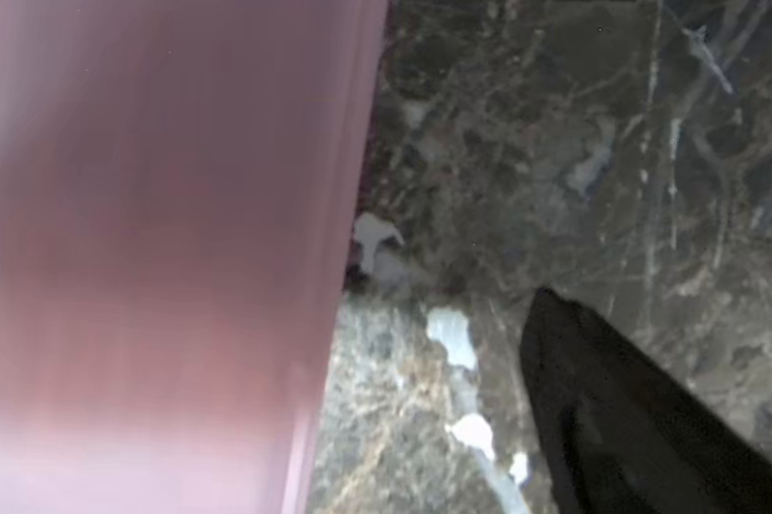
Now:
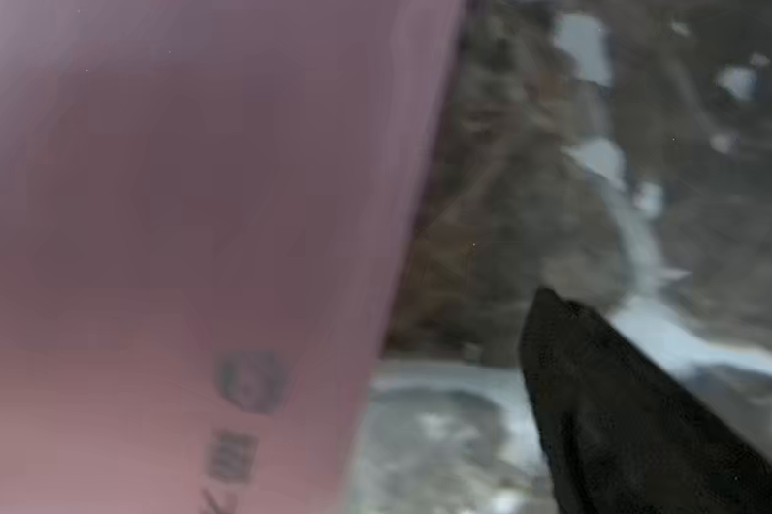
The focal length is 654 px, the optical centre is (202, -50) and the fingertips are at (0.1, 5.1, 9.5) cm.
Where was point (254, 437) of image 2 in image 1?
out of view
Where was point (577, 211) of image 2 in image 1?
[458, 480]
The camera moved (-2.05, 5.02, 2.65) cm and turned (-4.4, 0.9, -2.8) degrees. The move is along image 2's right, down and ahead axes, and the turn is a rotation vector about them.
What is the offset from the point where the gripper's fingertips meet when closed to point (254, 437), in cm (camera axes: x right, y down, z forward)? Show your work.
Same point in image 1: out of view, so can't triangulate
Estimated depth: about 11.7 cm
Right of the camera: about 0.9 cm
Down from the camera: about 8.1 cm
From the fingertips = (right, down, depth) - fingertips = (0.9, 8.1, 11.7) - (0.1, 5.1, 9.5) = (0.8, 3.0, 2.2) cm
Would closing now pinch that exact spot? no
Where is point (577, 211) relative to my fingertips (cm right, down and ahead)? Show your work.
Same point in image 1: (458, 480)
Lens distortion: small, but non-square pixels can throw off triangulation
Estimated depth: about 11.6 cm
Right of the camera: about 6.7 cm
Down from the camera: about 4.3 cm
From the fingertips = (right, down, depth) - fingertips = (6.7, 4.3, 11.6) - (0.1, 5.1, 9.5) = (6.6, -0.8, 2.1) cm
Would closing now pinch that exact spot? no
